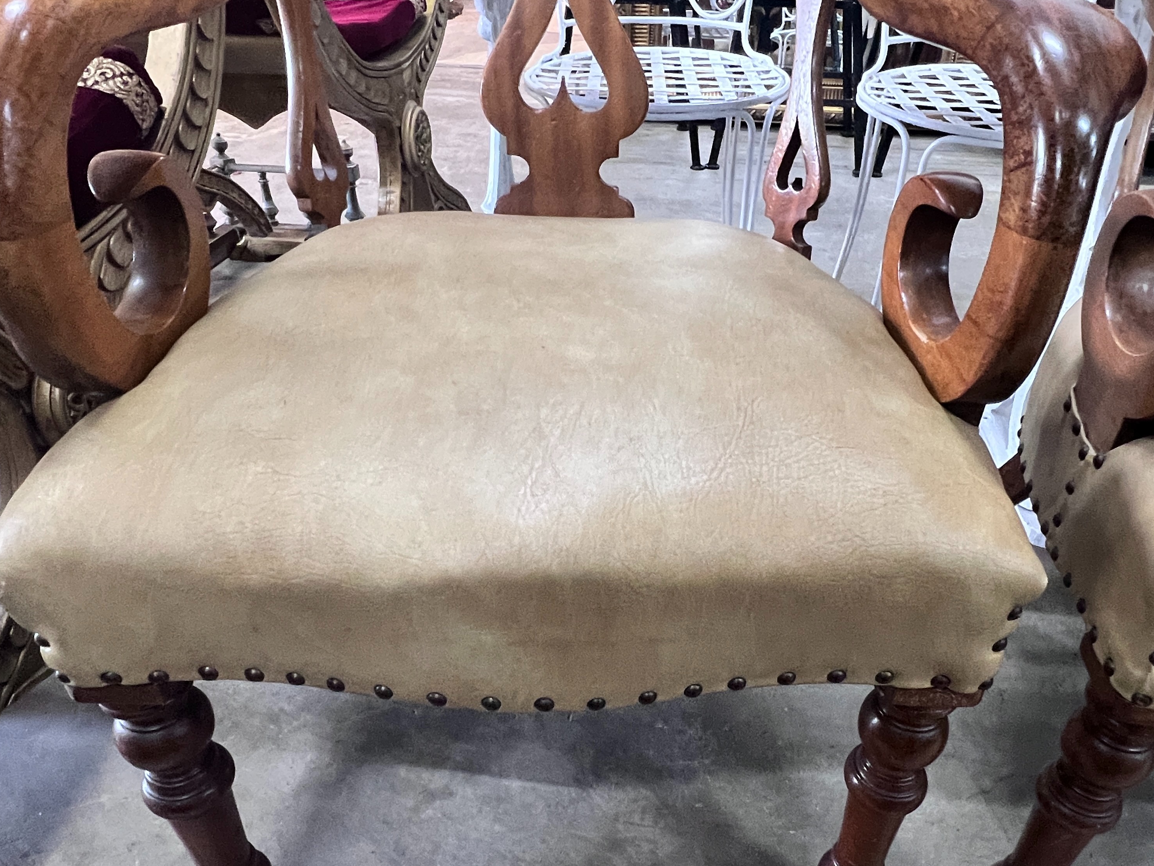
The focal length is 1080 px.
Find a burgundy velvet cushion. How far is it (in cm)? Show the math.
Location: (344, 13)
Opposite edges: (227, 11), (415, 19)
Span in pixels = √((415 - 227)² + (19 - 11)²) = 188 px
Physical span ≈ 27.4 cm
Depth = focal length × physical span / span in pixels = 1080 × 27.4 / 188 = 157.4 cm
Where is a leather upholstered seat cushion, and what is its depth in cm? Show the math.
Location: (525, 480)
Opposite edges: (15, 496), (996, 473)
Span in pixels = √((996 - 15)² + (496 - 473)²) = 981 px
Physical span ≈ 58.9 cm
Depth = focal length × physical span / span in pixels = 1080 × 58.9 / 981 = 64.8 cm
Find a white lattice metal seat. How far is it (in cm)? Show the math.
Location: (671, 79)
Opposite edges: (523, 79), (787, 85)
Span in pixels = √((787 - 523)² + (85 - 79)²) = 264 px
Physical span ≈ 38.4 cm
Depth = focal length × physical span / span in pixels = 1080 × 38.4 / 264 = 157.1 cm
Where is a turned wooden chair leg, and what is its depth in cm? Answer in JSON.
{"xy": [1071, 808], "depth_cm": 77.4}
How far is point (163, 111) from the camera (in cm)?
100.4
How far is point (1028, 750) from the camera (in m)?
1.080
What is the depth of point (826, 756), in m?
1.077
